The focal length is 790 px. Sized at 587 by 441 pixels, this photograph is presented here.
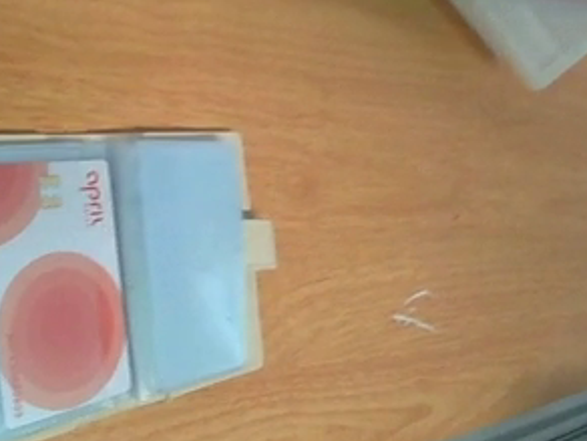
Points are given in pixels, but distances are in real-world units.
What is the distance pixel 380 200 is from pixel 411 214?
31 millimetres

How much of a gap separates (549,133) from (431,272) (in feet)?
0.69

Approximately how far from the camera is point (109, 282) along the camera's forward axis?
27.9 centimetres

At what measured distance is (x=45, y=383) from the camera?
0.841 feet

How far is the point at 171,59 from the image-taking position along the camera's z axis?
0.32 metres

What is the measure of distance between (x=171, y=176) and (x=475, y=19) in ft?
0.87

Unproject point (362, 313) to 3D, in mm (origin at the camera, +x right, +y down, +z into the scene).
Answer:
(35, 48, 415)

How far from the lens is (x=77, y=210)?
0.885 ft

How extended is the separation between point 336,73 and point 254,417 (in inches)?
6.99

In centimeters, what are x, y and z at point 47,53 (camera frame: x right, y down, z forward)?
(-8.9, -6.0, 27.4)

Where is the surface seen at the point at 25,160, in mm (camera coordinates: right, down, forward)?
(-90, -20, 256)

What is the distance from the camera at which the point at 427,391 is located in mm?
460

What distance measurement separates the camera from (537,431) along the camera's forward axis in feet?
1.90

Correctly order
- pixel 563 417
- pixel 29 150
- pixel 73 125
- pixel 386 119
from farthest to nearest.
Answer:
pixel 563 417 > pixel 386 119 > pixel 73 125 > pixel 29 150

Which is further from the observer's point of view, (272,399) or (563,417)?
(563,417)

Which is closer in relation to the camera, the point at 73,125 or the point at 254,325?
the point at 73,125

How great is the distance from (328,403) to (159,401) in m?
0.11

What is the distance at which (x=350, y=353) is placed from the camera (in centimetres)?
40.5

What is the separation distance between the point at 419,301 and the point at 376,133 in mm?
99

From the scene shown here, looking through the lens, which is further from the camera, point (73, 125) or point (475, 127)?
point (475, 127)

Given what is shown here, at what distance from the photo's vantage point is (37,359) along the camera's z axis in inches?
10.02

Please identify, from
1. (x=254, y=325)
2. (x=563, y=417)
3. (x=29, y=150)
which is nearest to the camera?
(x=29, y=150)

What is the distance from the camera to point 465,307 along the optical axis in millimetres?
499
